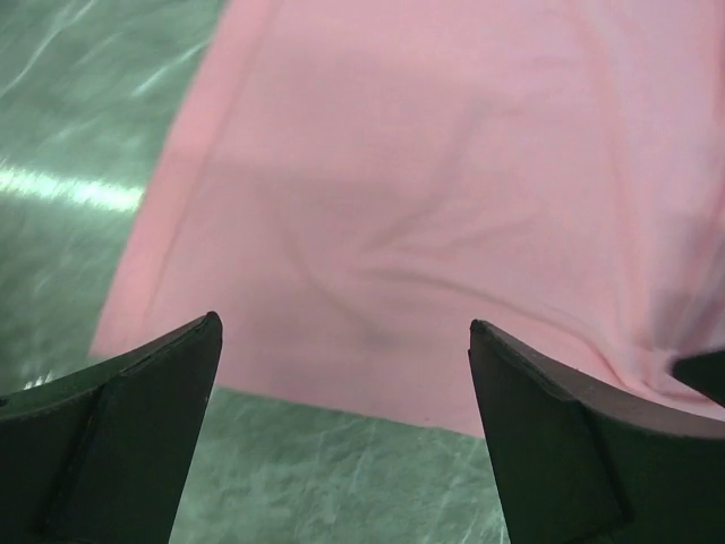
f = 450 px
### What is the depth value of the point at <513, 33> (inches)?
12.1 in

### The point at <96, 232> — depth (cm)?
22.6 cm

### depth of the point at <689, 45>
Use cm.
36.6 cm

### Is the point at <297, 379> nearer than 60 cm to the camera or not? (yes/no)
yes

